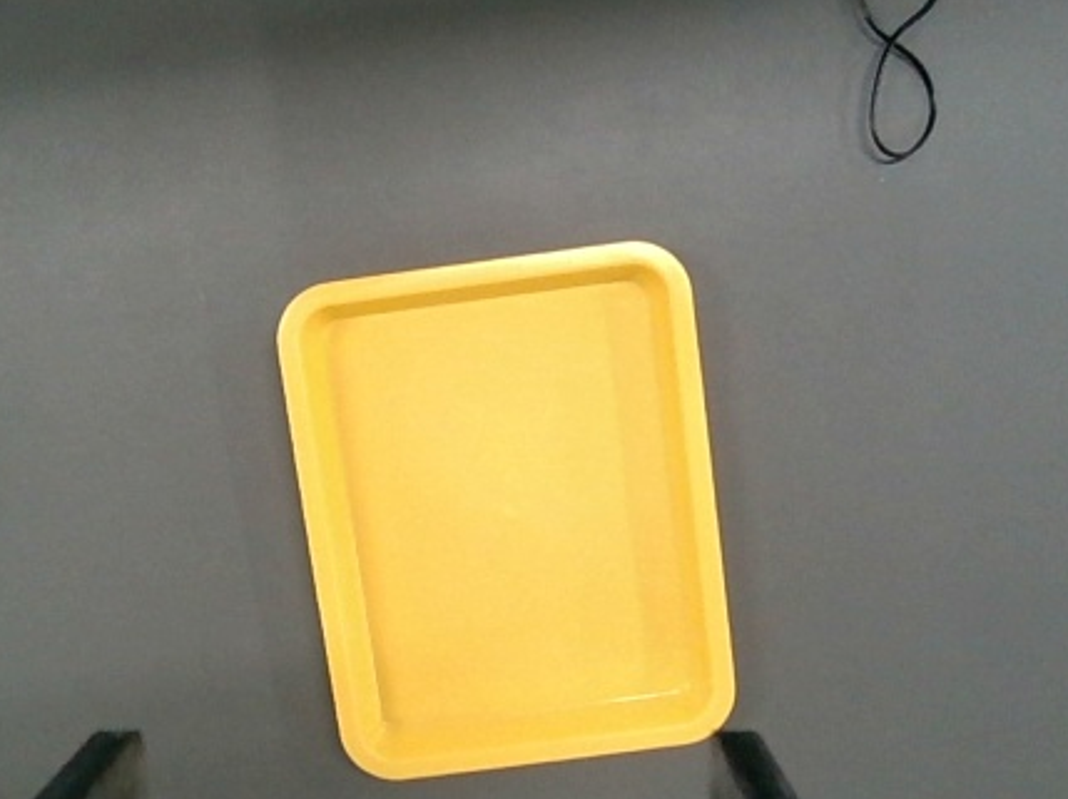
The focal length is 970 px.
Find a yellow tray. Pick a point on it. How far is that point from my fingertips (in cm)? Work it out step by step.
Where the fingertips would meet: pixel (409, 777), depth ≈ 16.4 cm
Yellow tray: pixel (496, 416), depth ≈ 64.5 cm
Forward = object depth − fingertip depth = 64.5 − 16.4 = 48.1 cm
Right of the fingertips ≈ 2.7 cm
Down from the fingertips ≈ -6.6 cm
Straight-line distance = √(forward² + right² + down²) = √(48.1² + 2.7² + (-6.6)²) = 48.6 cm
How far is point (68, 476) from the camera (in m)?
0.661
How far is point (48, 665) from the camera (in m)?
0.676
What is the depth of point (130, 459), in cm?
65.8
